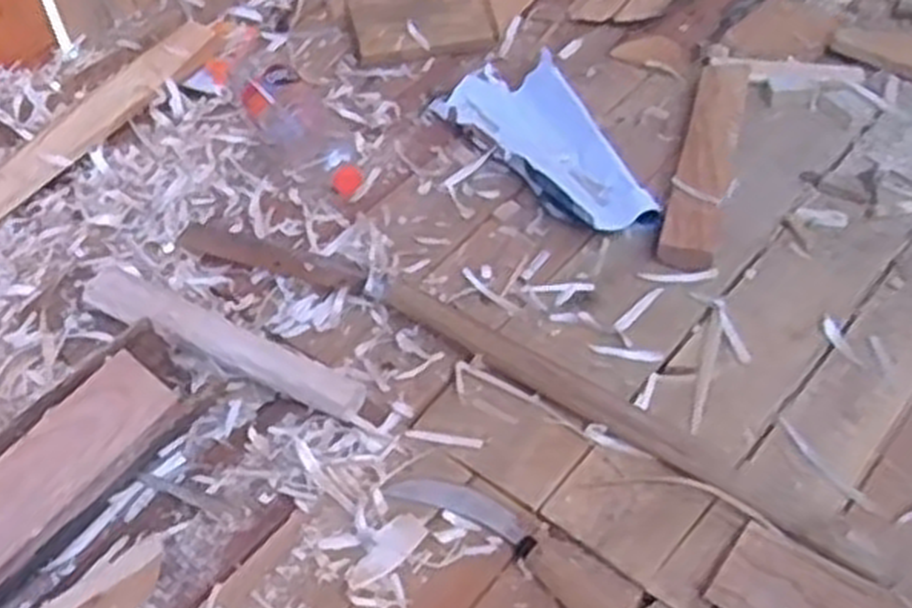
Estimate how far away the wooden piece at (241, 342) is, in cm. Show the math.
Edge pixels: (89, 280), (362, 405)
True size ≈ 24.3 cm
Size in the image = √((362 - 89)² + (405 - 280)²) = 300 px
Focal length ≈ 1000 px
Depth = focal length × true size / size in the image = 1000 × 24.3 / 300 = 81.0 cm
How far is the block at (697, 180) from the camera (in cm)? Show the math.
Edge pixels: (728, 64), (680, 270)
True size ≈ 19.9 cm
Size in the image = √((728 - 680)² + (270 - 64)²) = 212 px
Depth = focal length × true size / size in the image = 1000 × 19.9 / 212 = 93.9 cm
